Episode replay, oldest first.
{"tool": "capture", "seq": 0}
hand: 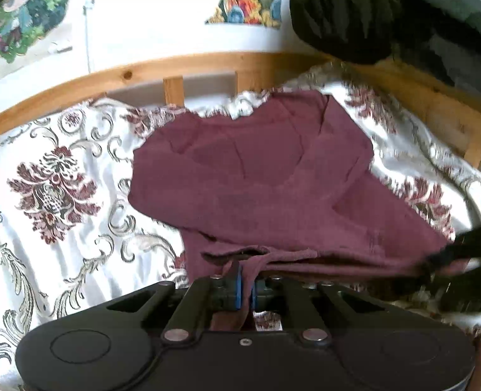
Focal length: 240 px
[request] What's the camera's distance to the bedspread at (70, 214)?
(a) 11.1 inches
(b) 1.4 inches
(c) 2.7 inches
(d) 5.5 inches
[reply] a
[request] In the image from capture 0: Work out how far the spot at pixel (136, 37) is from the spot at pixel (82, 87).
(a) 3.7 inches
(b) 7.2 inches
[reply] b
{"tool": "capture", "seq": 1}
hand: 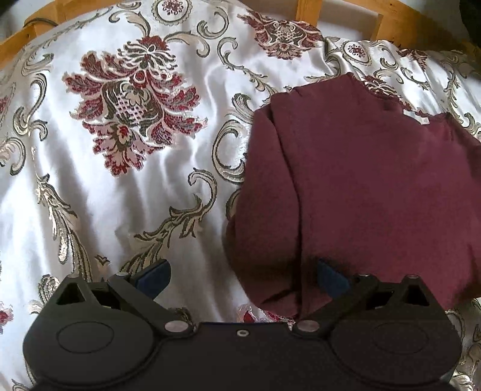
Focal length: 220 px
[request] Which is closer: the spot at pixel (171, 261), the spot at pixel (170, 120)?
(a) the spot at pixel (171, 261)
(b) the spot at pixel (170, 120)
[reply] a
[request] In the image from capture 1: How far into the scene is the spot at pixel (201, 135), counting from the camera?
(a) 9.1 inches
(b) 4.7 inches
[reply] a
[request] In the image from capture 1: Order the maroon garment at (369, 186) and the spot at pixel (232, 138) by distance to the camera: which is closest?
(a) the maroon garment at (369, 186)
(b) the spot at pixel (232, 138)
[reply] a
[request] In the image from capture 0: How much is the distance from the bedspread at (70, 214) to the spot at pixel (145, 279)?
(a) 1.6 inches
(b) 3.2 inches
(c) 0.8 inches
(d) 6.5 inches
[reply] d
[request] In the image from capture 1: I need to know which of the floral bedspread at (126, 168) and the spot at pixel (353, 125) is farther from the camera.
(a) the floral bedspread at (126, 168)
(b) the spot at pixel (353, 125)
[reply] b
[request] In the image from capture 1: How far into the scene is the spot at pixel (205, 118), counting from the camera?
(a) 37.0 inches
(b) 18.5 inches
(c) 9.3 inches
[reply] c
